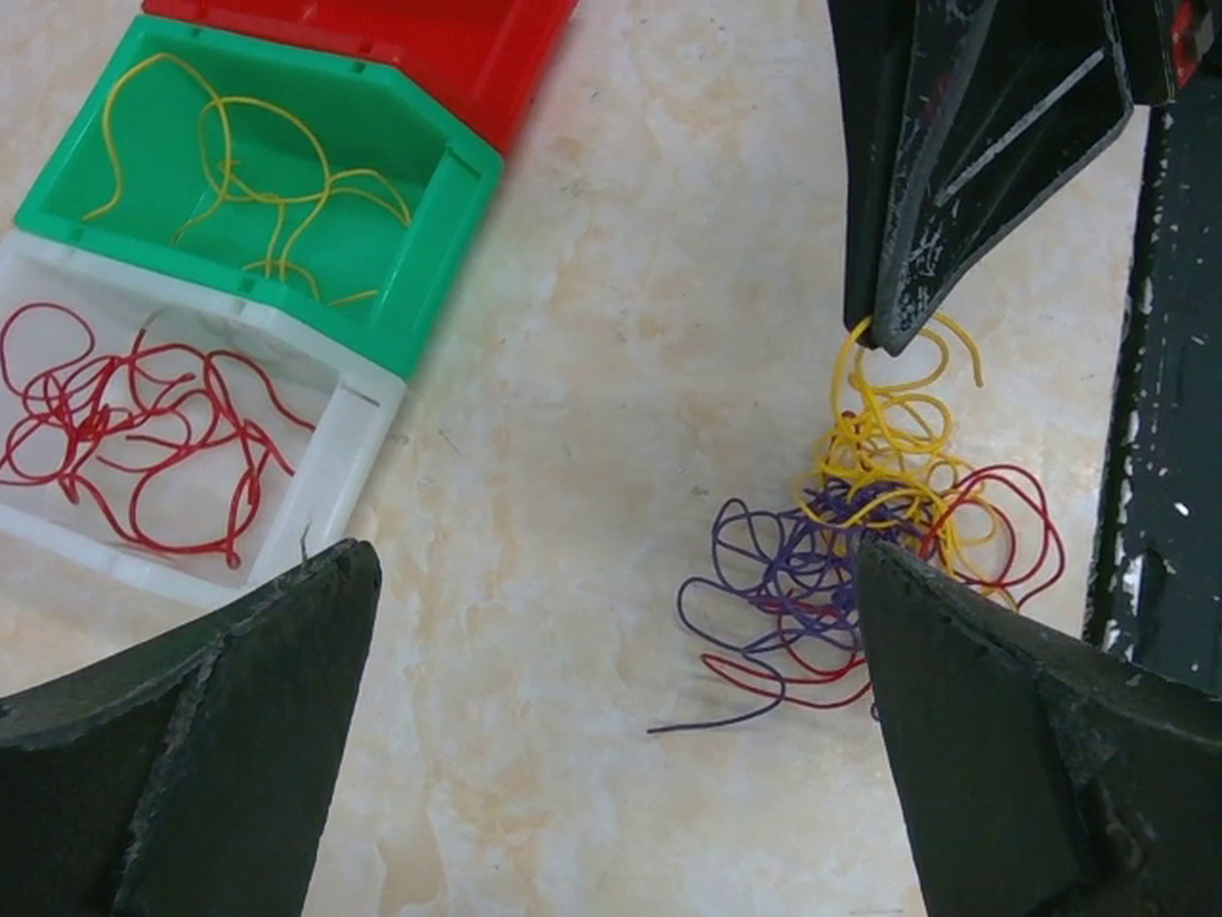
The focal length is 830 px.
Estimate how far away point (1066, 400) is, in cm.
36.3
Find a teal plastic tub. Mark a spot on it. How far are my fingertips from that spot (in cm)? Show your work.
Where the fingertips would meet: at (612, 566), depth ~ 14.9 cm
Teal plastic tub: at (455, 167), depth ~ 38.4 cm
Ahead = object depth - fingertip depth = 38.4 - 14.9 = 23.5 cm
Right of the fingertips ~ -7.3 cm
Down from the fingertips ~ -15.5 cm
Straight-line distance = sqrt(ahead**2 + right**2 + down**2) = sqrt(23.5**2 + (-7.3)**2 + (-15.5)**2) = 29.1 cm
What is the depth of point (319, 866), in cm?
34.5
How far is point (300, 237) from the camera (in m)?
0.431
